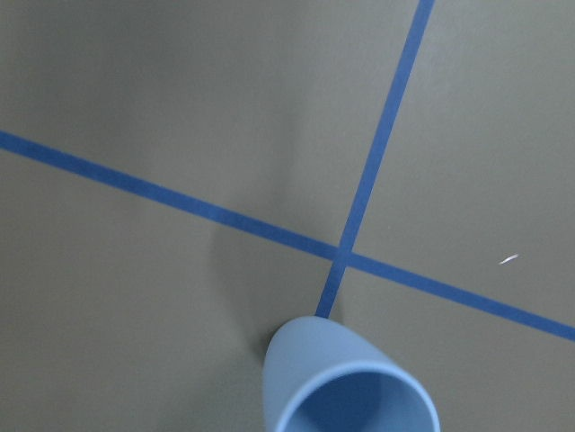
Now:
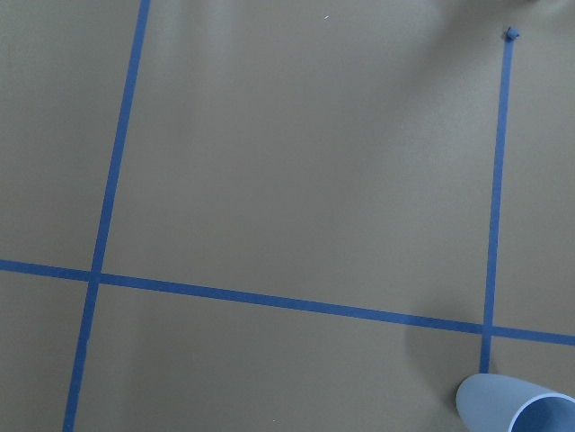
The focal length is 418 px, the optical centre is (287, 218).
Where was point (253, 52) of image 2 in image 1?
out of view
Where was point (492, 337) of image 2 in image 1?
[347, 269]
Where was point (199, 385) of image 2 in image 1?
out of view
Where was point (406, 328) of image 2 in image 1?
[216, 226]
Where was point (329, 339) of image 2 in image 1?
[81, 219]
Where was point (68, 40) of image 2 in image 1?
out of view
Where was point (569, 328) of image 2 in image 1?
[463, 278]
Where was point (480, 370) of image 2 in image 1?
[317, 312]
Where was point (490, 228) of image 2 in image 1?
[387, 103]
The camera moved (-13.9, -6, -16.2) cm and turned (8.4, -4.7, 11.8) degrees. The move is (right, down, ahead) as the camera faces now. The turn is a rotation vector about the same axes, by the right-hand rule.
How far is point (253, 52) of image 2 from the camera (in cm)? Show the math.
Match in image 1: out of view, so can't triangulate
Depth ~ 43.9 cm
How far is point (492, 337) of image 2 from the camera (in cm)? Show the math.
Match in image 1: (347, 269)
Lens distortion: small
Without the rotation = (347, 269) rotated by (-8.4, 4.7, -11.8) degrees = (401, 316)
Parallax in x = 401 - 492 = -91 px
Pixels from centre = 401 - 287 = 114 px
Depth = (focal length * move right - pixels from centre * move ahead) / parallax = (418 * (-13.9) - 114 * (-16.2)) / (-91) = (-5810.2 - (-1846.8)) / (-91) = -3963.4 / (-91) = 43.6 cm
